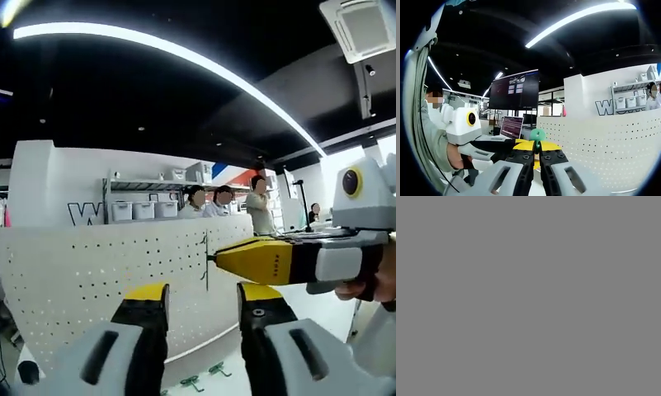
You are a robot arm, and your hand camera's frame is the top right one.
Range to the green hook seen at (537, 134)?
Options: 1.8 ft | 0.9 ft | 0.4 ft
0.4 ft
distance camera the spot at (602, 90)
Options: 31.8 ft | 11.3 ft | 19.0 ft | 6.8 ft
6.8 ft
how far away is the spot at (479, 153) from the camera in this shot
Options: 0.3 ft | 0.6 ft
0.3 ft
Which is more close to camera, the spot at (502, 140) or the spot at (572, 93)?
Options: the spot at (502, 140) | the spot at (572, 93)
the spot at (502, 140)
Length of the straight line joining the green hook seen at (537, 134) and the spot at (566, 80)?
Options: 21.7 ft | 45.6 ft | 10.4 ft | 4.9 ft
10.4 ft
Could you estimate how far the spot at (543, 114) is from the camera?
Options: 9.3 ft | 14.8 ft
14.8 ft
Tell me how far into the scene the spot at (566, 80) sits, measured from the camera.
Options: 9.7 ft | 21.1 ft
9.7 ft
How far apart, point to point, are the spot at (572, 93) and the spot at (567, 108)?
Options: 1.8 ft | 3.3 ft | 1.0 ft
1.8 ft
